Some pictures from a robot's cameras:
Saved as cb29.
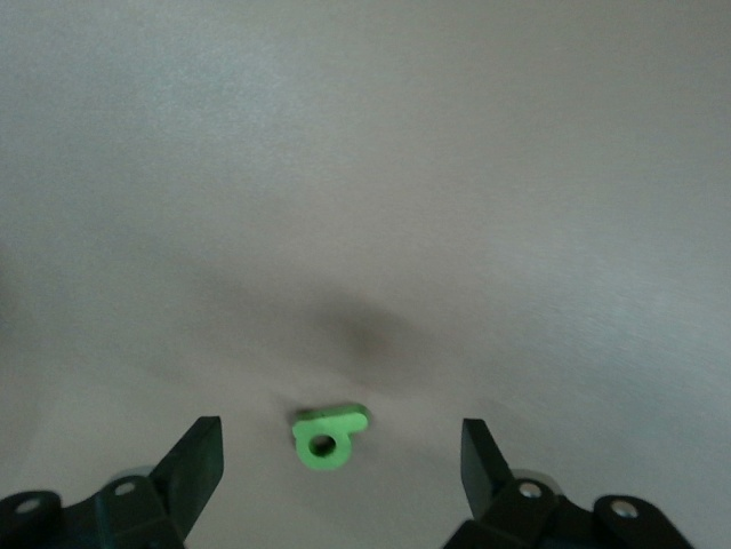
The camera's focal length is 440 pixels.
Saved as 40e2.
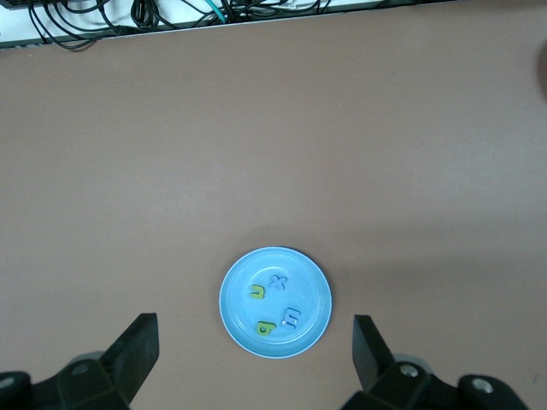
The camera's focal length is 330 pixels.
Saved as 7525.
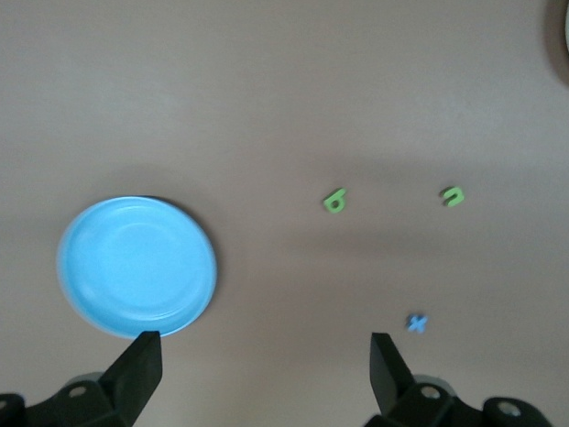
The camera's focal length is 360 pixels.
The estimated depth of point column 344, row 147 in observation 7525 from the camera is 0.472 meters.
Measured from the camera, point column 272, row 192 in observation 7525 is 0.480 meters away.
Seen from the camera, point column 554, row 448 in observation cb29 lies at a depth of 0.195 meters.
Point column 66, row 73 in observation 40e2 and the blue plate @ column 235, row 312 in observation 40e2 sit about 0.561 meters from each other.
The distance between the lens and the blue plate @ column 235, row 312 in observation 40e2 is 0.605 meters.
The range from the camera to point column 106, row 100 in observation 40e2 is 0.629 meters.
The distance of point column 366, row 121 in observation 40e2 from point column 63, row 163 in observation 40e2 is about 0.579 meters.
